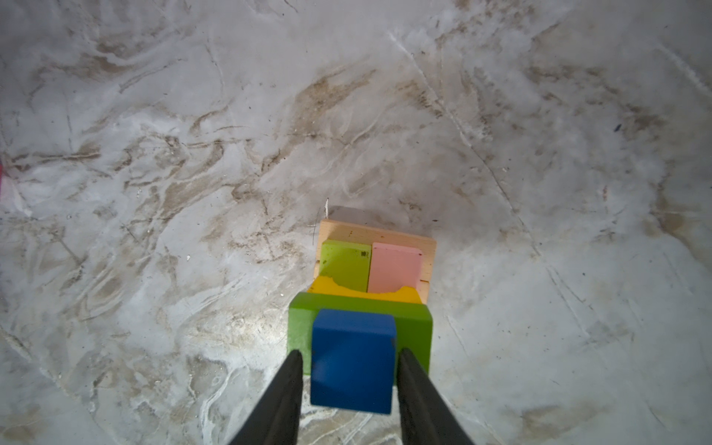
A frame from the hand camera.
the blue cube width (real):
3 cm.
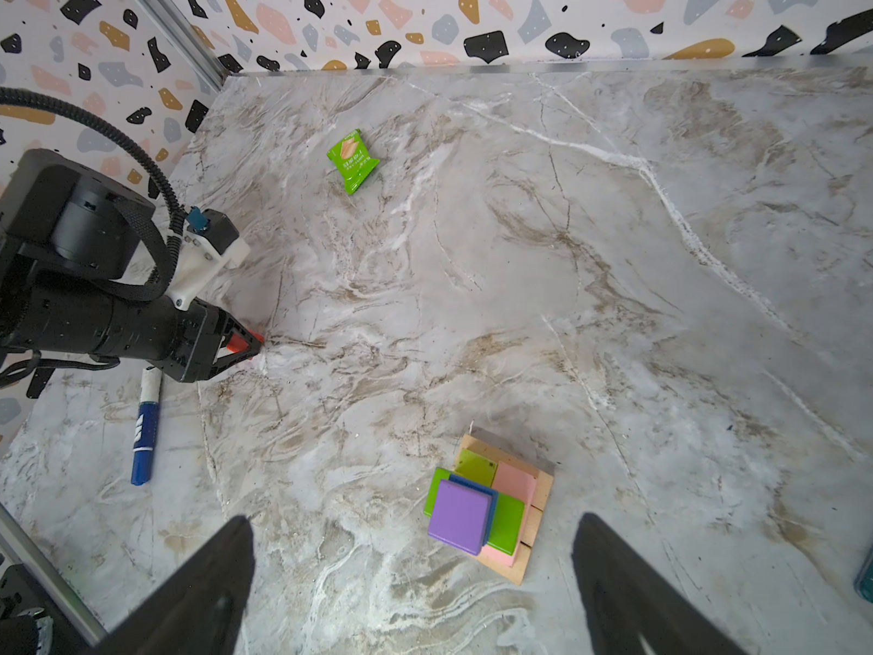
the purple cube width (real):
3 cm.
